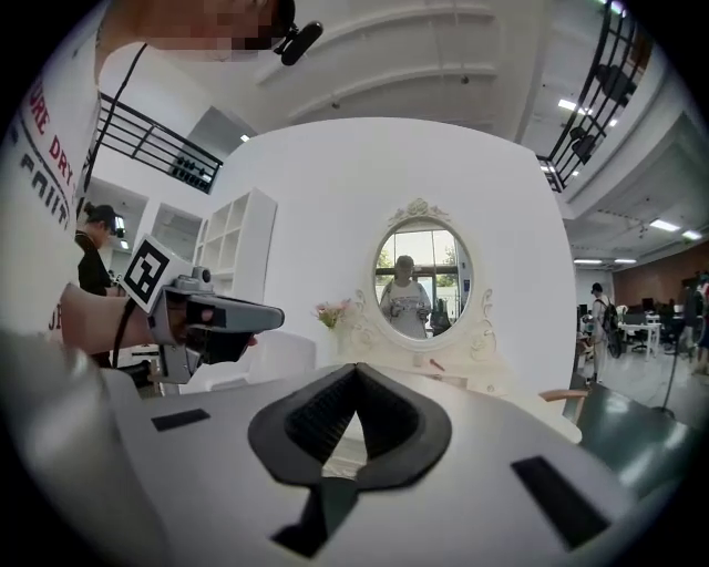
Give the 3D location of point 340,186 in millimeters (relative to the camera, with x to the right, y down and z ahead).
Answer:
(-99, -630, 1021)

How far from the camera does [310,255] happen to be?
3.388 ft

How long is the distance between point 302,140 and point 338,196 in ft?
3.369

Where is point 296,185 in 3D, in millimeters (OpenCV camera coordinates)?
(-488, -791, 1225)

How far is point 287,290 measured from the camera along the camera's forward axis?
42.36 inches

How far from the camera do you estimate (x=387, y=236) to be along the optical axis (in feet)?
2.735

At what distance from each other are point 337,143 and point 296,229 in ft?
2.631

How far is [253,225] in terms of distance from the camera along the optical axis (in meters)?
1.081

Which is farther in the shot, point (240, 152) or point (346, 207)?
point (240, 152)

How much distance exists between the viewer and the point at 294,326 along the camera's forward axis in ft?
3.293

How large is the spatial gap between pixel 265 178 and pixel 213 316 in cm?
192.3

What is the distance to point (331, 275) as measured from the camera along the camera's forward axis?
3.084 ft

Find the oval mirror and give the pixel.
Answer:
(421, 278)

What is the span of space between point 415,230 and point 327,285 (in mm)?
565

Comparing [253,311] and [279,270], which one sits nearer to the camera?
[253,311]

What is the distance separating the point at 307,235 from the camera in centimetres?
107.5

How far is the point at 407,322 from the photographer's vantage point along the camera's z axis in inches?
30.07

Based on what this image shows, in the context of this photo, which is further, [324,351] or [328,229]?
[328,229]
